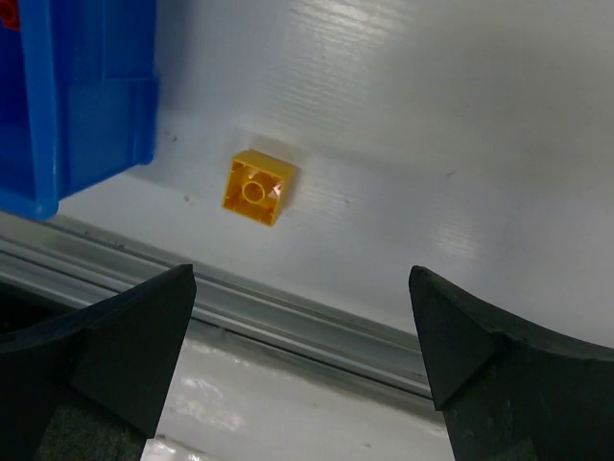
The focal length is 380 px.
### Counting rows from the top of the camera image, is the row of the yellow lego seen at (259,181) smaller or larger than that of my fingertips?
The row number is smaller for the yellow lego seen at (259,181).

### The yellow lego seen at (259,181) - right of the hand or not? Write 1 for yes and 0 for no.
0

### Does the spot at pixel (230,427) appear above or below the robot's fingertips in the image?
The spot at pixel (230,427) appears below the robot's fingertips in the image.

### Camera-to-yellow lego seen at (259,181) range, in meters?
The image puts the yellow lego seen at (259,181) at a depth of 0.205 m.

